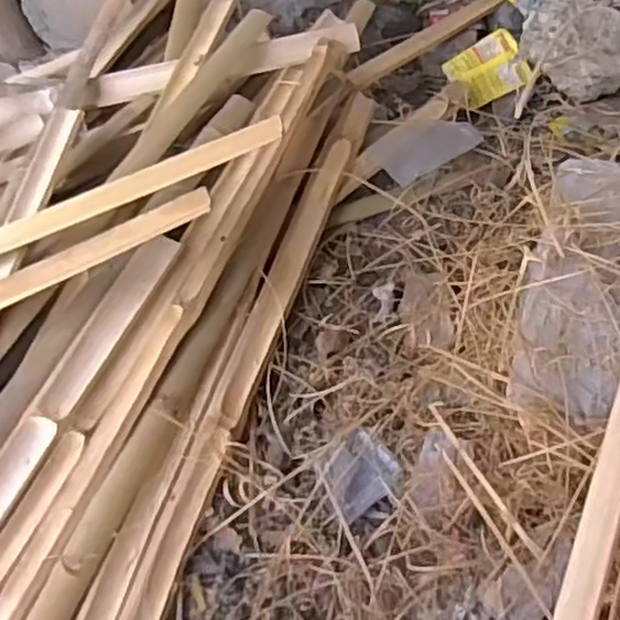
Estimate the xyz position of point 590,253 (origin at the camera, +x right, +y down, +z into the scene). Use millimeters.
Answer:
(325, -65, 768)

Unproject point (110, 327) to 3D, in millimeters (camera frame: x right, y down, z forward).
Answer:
(-213, 16, 847)

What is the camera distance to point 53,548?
777 mm

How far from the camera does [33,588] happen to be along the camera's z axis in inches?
30.26

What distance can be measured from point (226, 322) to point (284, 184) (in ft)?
0.654

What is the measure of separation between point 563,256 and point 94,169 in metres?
0.615

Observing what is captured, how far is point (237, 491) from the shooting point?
32.09 inches

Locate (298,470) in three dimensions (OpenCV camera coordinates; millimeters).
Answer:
(-6, 177, 821)

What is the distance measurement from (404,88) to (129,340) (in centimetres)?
58.0

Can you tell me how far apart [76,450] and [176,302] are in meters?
0.184

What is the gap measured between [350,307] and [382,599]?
34.0cm

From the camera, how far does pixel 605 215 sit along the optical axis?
0.803 meters

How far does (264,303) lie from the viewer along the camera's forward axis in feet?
2.904

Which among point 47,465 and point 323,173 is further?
point 323,173

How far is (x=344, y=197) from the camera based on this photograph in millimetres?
962

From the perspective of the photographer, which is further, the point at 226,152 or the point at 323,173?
the point at 323,173

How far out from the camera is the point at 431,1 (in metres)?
1.156

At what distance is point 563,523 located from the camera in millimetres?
696

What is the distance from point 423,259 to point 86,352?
1.366 feet

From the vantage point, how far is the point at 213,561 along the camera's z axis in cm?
79.7
